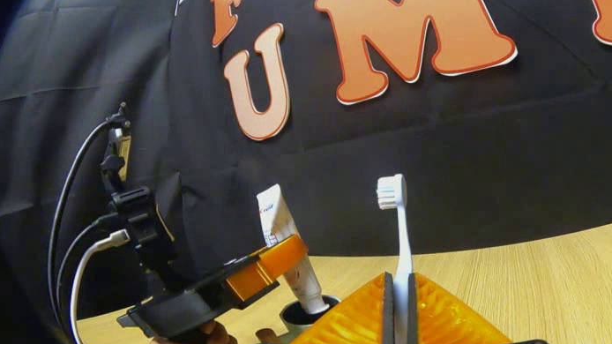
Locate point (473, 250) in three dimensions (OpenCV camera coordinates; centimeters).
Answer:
(31.4, 18.6, 46.5)

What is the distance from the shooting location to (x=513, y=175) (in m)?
0.377

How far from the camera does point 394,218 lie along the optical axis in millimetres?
561

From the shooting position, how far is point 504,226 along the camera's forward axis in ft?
1.361

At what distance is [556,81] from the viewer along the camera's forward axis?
0.278 meters

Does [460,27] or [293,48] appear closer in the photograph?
[460,27]

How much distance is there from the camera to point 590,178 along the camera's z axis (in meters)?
0.283

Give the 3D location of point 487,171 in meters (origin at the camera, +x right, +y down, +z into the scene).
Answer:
(0.303, 0.003, 0.406)

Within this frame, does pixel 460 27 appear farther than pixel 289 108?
No

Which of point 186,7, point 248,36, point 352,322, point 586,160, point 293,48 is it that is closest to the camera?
point 352,322

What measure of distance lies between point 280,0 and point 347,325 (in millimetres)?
756

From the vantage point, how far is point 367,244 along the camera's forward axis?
0.627 metres

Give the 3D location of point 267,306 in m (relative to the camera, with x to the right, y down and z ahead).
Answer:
(-0.089, 0.272, 0.462)

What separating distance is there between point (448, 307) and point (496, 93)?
408 millimetres

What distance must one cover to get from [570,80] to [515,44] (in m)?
0.112

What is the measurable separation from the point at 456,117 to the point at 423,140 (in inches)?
3.05

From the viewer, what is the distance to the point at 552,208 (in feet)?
1.133

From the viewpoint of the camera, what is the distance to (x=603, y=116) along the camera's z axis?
0.239 m

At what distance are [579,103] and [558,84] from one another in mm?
51

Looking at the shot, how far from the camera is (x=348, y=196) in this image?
2.026 feet

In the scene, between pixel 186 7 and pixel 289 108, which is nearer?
pixel 289 108

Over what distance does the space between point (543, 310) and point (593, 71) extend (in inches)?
15.96

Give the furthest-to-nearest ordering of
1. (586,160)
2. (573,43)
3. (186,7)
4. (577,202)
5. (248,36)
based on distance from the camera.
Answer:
(186,7) → (248,36) → (577,202) → (586,160) → (573,43)
